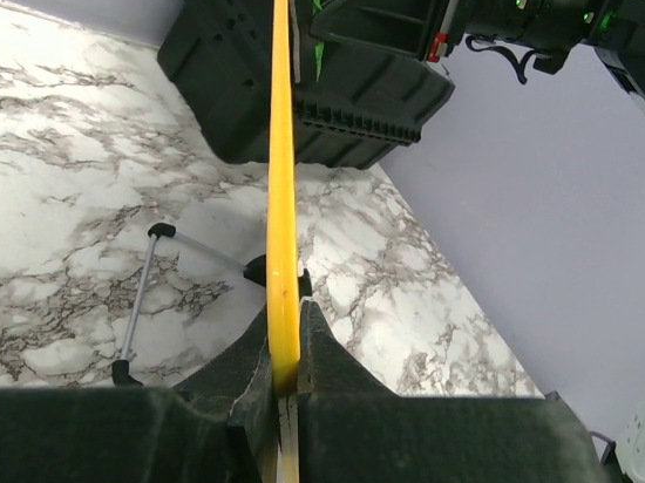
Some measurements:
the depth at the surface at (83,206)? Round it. 0.35 m
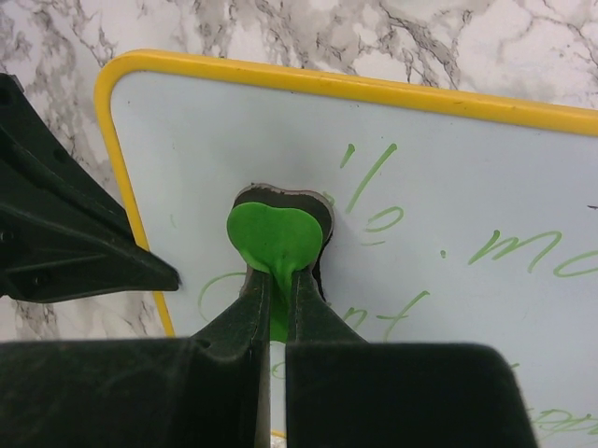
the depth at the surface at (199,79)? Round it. 0.12 m
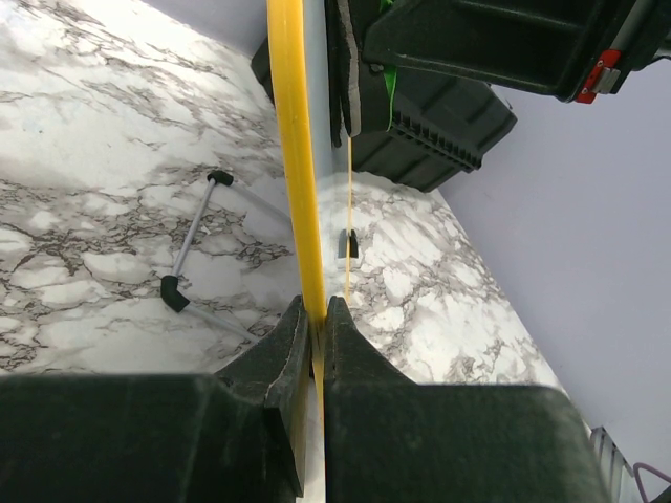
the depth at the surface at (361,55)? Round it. 0.15 m
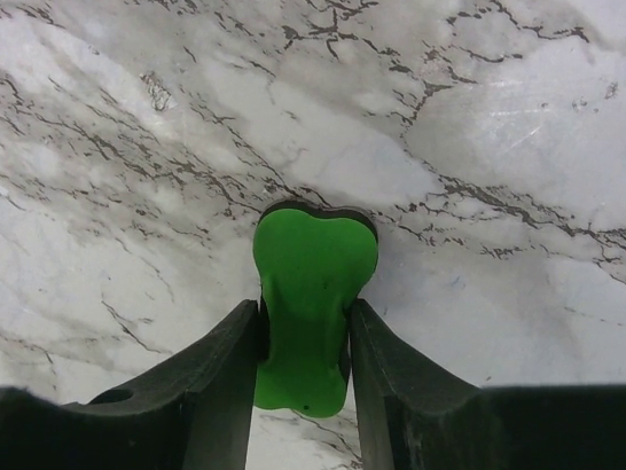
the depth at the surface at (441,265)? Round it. 0.15 m
